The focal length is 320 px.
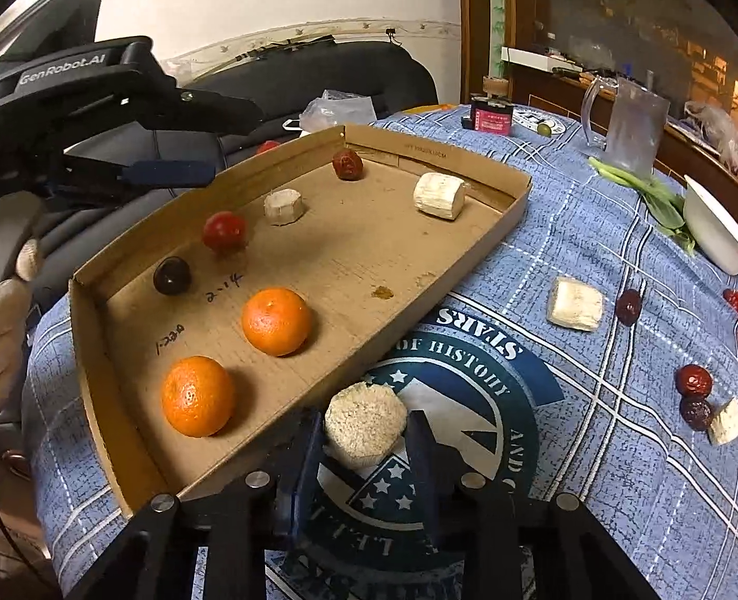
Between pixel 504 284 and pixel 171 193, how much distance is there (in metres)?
1.015

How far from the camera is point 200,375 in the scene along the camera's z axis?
0.117 meters

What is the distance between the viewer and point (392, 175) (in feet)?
0.937

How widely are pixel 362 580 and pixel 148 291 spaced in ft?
0.742

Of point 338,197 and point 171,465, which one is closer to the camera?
point 171,465

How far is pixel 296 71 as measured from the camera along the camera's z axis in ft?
2.920

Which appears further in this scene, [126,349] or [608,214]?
[608,214]

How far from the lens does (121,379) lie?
5.83 inches

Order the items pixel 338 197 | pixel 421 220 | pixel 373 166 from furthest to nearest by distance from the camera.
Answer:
1. pixel 373 166
2. pixel 338 197
3. pixel 421 220

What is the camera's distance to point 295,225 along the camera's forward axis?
23.4cm

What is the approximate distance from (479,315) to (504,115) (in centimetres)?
33.0

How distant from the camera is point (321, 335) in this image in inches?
6.47

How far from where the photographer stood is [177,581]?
39 mm

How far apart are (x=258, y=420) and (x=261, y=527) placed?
3.16 inches

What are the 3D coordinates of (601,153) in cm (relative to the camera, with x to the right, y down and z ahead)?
(32.6, -21.7, 33.0)

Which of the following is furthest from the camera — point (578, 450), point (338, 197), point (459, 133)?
point (459, 133)

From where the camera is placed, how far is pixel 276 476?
0.241 feet

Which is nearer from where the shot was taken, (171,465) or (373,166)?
(171,465)

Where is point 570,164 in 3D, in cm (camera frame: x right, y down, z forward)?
(25.6, -18.0, 32.7)

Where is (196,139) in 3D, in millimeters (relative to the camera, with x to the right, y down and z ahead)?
(-532, -523, 816)

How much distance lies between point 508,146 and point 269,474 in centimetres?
39.2

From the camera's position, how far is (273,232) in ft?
0.752

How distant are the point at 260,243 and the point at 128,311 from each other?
0.367ft
